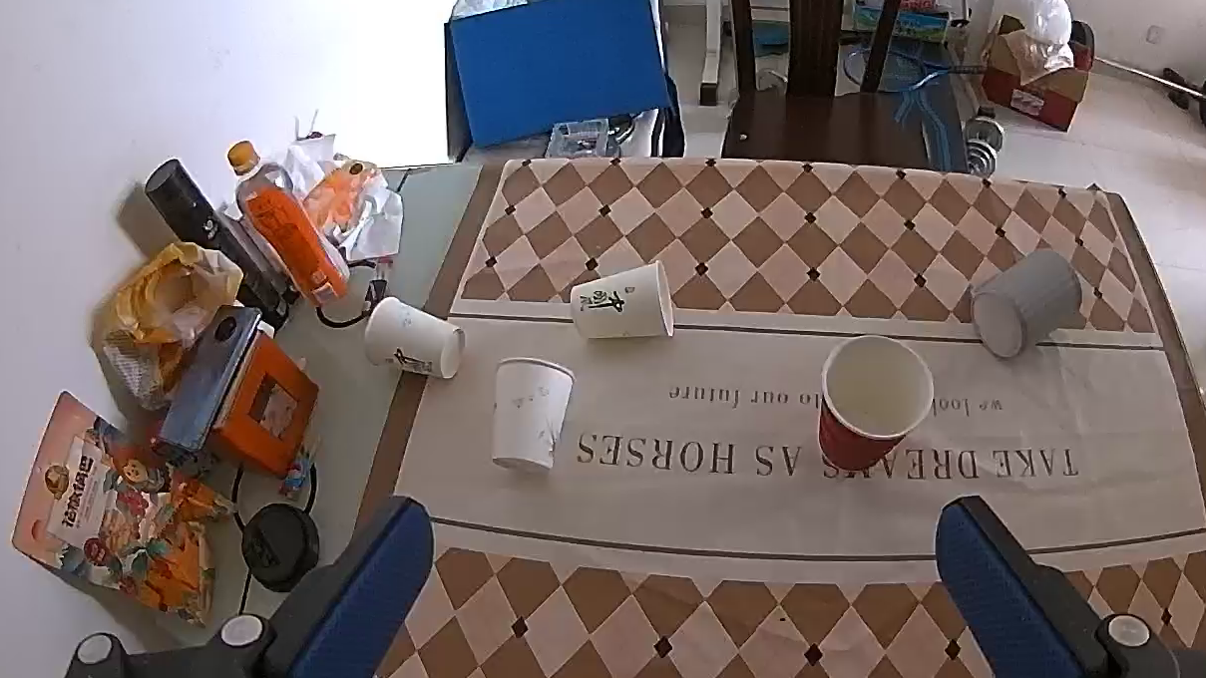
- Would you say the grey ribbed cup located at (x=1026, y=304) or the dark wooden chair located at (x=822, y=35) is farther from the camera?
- The more distant is the dark wooden chair.
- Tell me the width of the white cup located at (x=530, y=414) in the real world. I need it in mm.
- I'd put it at 63 mm.
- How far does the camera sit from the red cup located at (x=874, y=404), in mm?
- The red cup located at (x=874, y=404) sits about 490 mm away.
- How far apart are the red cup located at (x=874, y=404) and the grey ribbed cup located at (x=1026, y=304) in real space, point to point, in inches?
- Roughly 7.6 in.
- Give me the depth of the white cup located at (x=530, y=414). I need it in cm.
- It's roughly 50.6 cm from the lens.
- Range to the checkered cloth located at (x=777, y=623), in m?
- Its depth is about 0.449 m.
